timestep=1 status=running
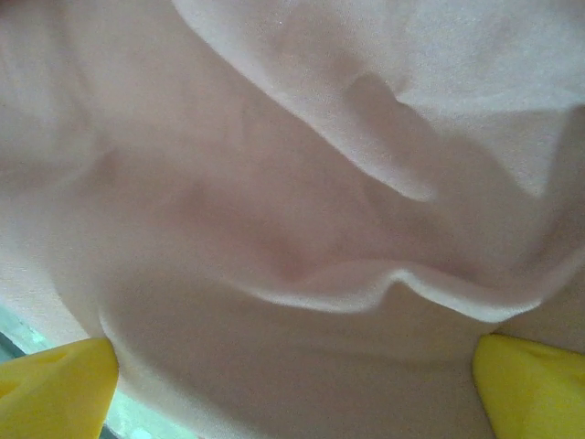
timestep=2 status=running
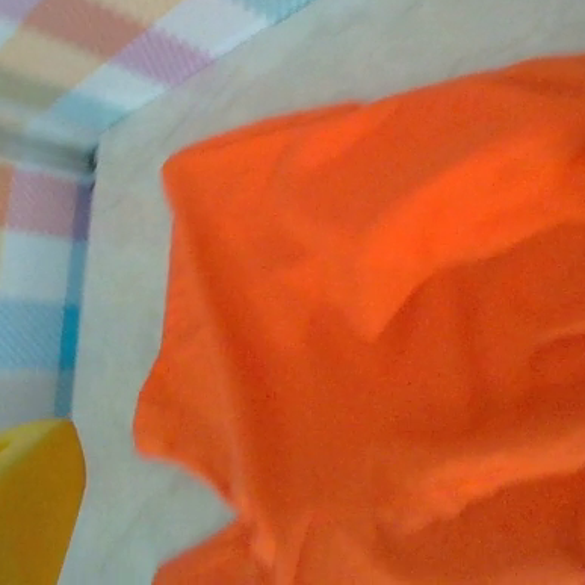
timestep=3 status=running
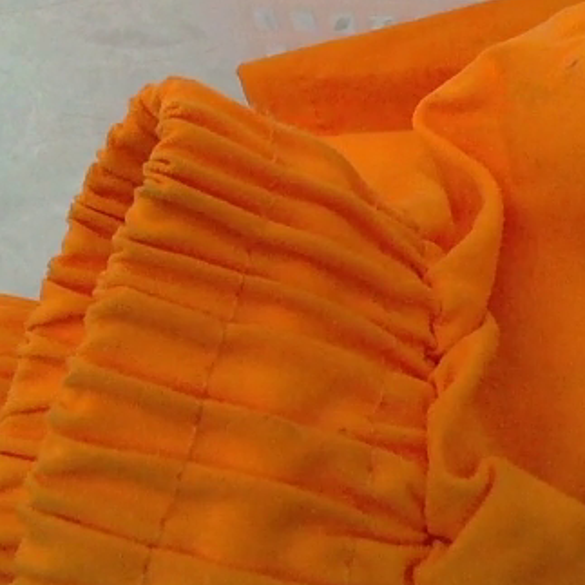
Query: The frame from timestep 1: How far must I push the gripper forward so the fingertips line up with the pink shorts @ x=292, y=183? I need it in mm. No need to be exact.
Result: Ignoring sideways offset, the pink shorts @ x=292, y=183 are ahead of the fingertips along the approach axis by 34 mm.
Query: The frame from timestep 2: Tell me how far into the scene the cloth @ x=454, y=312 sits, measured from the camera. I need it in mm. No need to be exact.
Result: The image puts the cloth @ x=454, y=312 at a depth of 332 mm.
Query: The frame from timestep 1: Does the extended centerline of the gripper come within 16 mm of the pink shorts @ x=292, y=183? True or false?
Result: false
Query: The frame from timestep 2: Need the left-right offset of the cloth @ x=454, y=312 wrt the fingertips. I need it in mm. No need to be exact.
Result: Taken left-right from the claw, the cloth @ x=454, y=312 is located 69 mm right.
